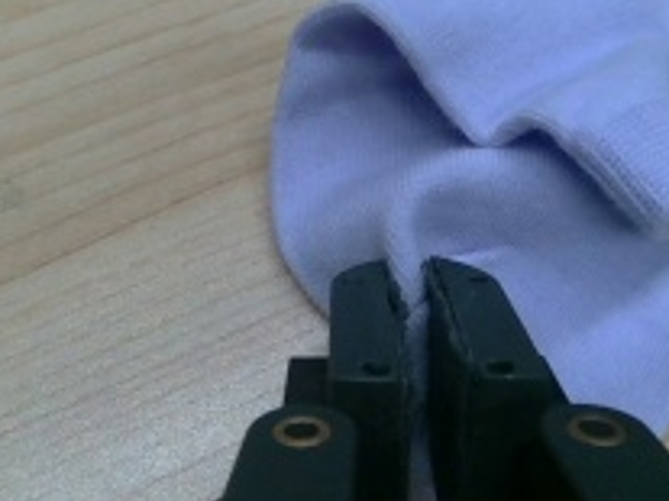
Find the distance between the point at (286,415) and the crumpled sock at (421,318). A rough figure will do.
approx. 28 millimetres

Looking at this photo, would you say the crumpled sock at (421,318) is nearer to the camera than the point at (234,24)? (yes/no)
yes

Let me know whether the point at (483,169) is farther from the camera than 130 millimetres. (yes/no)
no

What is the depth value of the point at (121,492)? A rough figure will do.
approx. 103 millimetres

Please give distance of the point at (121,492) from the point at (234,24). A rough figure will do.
approx. 90 millimetres

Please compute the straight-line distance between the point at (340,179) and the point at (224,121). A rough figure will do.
approx. 30 millimetres

